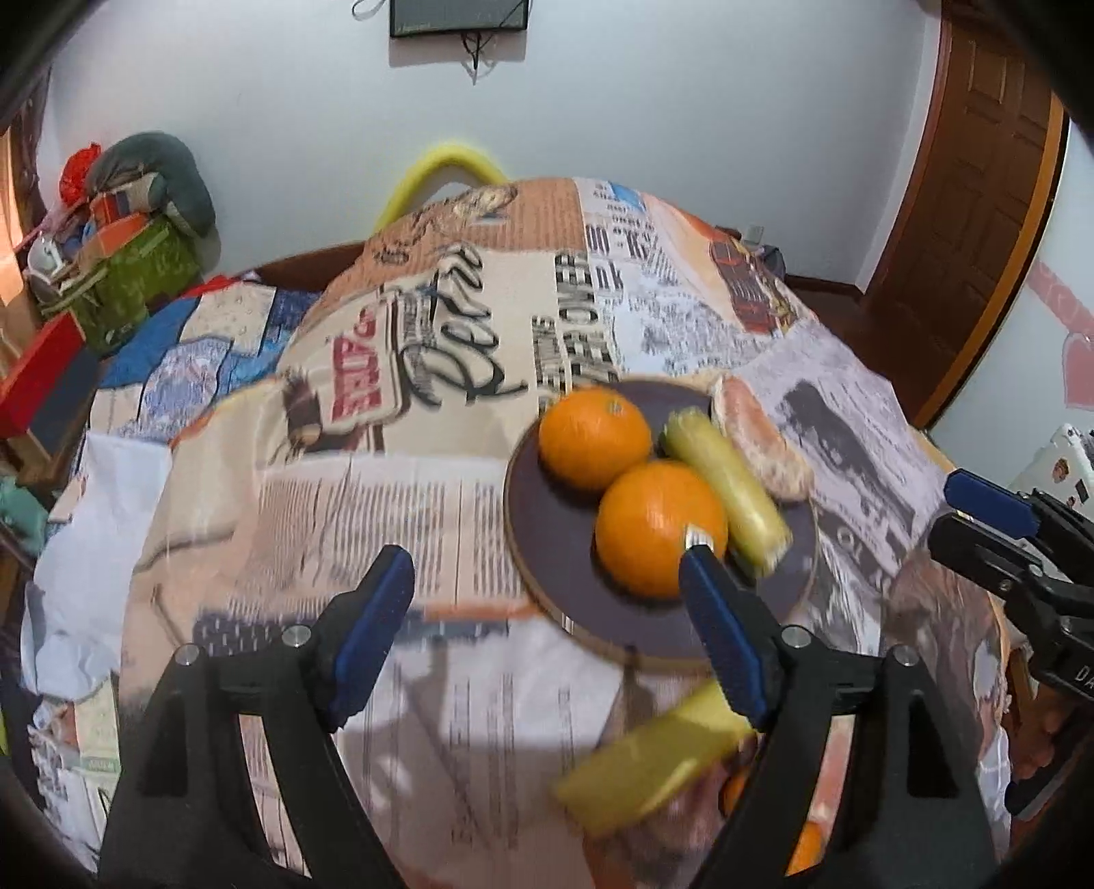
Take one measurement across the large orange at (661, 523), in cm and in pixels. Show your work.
Physical size ≈ 6.3 cm
Edges: (610, 574), (705, 482)
Size in the image = √((705 - 610)² + (574 - 482)²) = 132 px
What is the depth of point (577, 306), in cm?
43.2
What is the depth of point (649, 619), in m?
0.199
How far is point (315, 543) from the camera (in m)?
0.204
